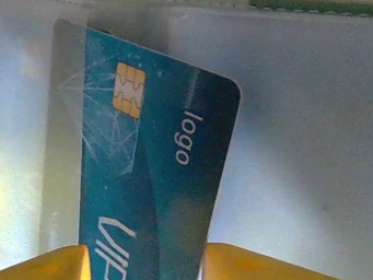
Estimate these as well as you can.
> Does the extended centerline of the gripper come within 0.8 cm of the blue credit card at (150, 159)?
No
